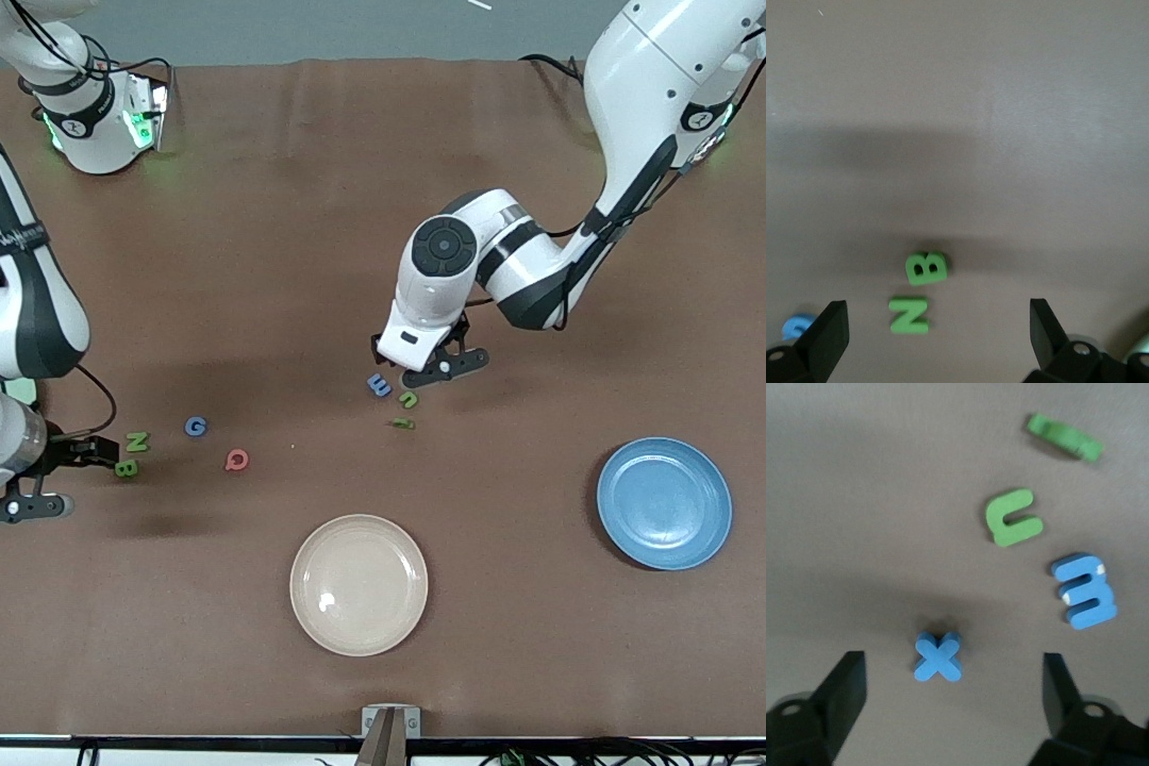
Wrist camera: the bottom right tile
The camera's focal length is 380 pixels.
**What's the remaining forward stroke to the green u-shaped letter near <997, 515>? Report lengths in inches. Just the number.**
0.7

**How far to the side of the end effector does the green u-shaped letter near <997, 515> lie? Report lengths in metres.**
right 0.020

